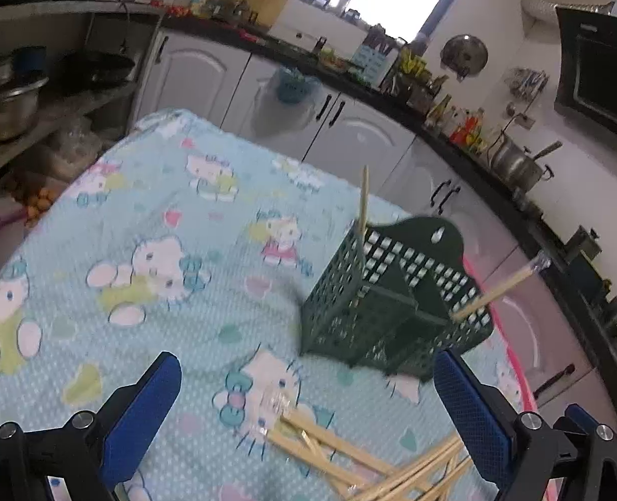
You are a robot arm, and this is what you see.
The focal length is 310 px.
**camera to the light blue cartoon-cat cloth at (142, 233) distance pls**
roughly 30.3 centimeters

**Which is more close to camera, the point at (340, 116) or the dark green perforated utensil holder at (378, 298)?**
the dark green perforated utensil holder at (378, 298)

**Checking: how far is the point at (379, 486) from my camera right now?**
roughly 20.3 centimeters

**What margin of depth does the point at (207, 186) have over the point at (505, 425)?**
roughly 36.6 centimeters

